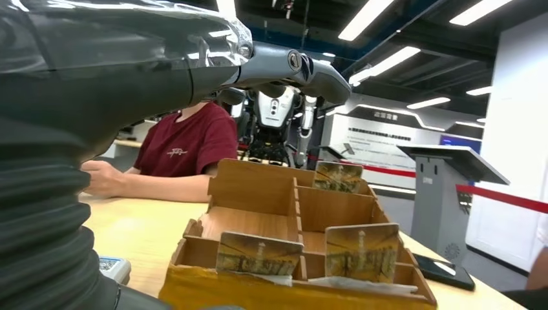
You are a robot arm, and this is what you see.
Q: Find the depth of the surface at (187, 284).
A: approx. 7.5 inches
Q: For this image, determine the depth of the surface at (227, 298).
A: approx. 7.6 inches
Q: what's the real distance the surface at (199, 298) to the surface at (187, 284)
A: approx. 0.5 inches
Q: The surface at (199, 298) — depth?
A: approx. 7.5 inches
